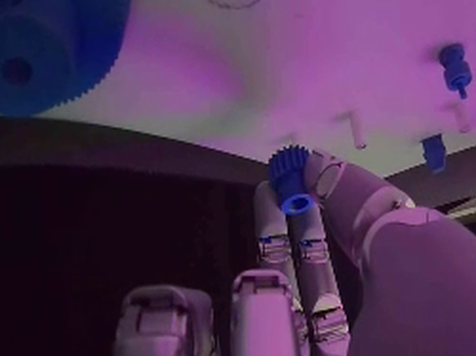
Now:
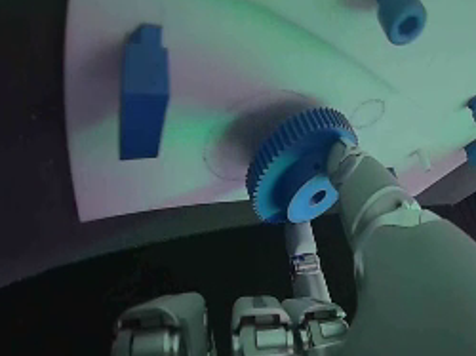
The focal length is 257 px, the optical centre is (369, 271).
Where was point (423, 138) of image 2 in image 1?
[363, 90]
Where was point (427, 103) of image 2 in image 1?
[373, 10]
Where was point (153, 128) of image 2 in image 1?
moved
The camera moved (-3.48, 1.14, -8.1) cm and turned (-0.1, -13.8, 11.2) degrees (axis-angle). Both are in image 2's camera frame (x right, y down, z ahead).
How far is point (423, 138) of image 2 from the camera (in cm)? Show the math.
In image 1: (363, 90)
Lens distortion: too large to triangulate
Depth by eye ≈ 20.9 cm
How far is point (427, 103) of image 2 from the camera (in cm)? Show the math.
In image 1: (373, 10)
Lens distortion: too large to triangulate
Depth by eye ≈ 15.9 cm
